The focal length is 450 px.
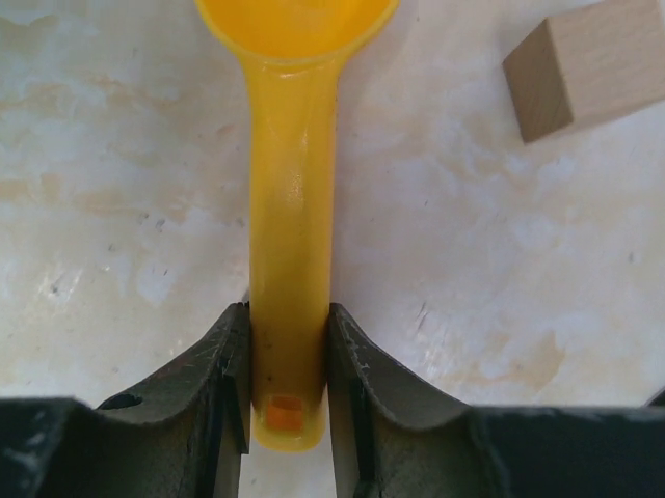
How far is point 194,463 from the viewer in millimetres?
57

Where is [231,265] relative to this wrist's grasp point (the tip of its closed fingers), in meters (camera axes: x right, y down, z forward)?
(-0.021, -0.016, 0.006)

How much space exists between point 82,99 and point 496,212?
0.488 feet

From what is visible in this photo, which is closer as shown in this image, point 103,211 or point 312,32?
point 312,32

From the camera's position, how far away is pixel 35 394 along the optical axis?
15.9cm

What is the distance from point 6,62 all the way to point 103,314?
0.316 ft

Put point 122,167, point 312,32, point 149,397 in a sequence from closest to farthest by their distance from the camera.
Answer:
1. point 149,397
2. point 312,32
3. point 122,167

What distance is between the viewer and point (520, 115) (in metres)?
0.153

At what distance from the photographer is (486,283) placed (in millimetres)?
156

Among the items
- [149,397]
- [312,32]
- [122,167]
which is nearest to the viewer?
[149,397]

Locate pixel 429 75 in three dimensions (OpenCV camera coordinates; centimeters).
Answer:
(3.3, -5.9, 15.5)

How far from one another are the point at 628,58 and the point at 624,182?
4.6 cm

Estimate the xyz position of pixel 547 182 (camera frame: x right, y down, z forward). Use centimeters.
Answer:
(7.2, -2.3, 15.6)

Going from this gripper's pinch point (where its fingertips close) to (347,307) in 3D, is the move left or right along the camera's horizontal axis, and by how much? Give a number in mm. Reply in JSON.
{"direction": "right", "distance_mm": 19}

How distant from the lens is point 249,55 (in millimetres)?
114

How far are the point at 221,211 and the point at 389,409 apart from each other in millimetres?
105

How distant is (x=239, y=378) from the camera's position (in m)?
0.095

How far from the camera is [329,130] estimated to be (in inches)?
4.78

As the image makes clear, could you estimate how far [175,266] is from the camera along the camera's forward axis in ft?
0.504

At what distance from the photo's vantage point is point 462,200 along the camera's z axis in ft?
0.510

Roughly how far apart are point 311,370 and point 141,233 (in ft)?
0.251

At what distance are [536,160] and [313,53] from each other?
86 millimetres

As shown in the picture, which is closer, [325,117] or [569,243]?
[325,117]

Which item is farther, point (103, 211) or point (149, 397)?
point (103, 211)

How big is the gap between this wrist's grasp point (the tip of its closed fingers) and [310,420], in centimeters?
3.4

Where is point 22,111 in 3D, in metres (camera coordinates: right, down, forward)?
(-0.110, -0.049, 0.151)

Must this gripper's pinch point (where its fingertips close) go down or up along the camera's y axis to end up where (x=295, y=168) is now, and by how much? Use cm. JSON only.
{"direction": "up", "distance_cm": 4.3}
